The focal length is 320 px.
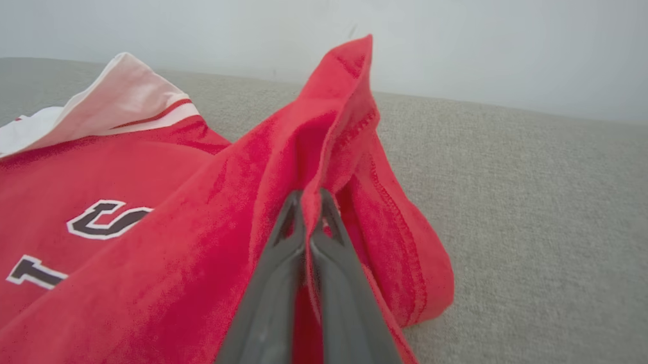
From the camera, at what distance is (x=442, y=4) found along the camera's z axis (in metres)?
0.351

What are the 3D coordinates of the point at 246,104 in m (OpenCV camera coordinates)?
(-0.068, -0.068, 0.274)

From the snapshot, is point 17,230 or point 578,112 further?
point 578,112

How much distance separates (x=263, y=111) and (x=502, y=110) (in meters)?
0.201

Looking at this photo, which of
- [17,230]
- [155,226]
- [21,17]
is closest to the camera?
[155,226]

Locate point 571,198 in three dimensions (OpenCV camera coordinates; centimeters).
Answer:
(14.0, 1.0, 17.3)

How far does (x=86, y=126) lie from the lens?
0.659ft

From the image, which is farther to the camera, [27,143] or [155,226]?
[27,143]

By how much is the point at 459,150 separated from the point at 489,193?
42mm

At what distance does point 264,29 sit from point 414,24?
0.654 ft

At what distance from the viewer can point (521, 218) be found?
0.538ft

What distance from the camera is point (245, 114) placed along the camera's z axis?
0.260m

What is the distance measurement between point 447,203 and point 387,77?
0.295 m

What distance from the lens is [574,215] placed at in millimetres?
165

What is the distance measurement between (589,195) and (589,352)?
0.096 m

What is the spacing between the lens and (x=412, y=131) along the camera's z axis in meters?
0.229

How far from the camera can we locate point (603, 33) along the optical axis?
0.320 meters

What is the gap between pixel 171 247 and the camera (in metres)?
0.124

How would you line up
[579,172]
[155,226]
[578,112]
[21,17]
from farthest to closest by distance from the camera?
[21,17] > [578,112] > [579,172] > [155,226]

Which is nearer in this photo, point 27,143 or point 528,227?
point 528,227

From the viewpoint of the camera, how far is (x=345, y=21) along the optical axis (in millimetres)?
394

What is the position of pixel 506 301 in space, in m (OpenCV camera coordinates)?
(0.079, 0.052, 0.133)

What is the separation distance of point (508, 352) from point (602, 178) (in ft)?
0.449
